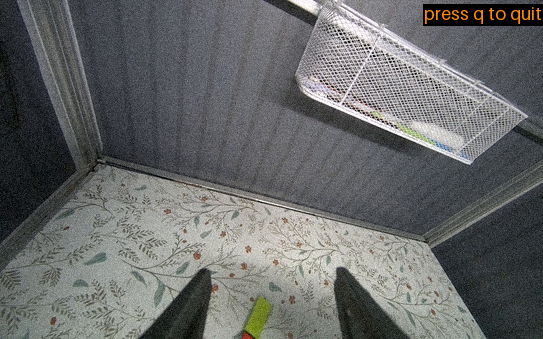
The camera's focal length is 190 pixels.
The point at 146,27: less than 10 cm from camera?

no

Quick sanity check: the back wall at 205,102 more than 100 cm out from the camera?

no

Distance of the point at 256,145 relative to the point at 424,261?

69.5 cm

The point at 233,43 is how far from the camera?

36.3 cm

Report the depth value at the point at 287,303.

41.2 cm

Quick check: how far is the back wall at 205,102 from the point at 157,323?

43.4 cm

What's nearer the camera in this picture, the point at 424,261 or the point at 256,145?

the point at 256,145

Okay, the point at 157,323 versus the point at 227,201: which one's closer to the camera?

the point at 157,323

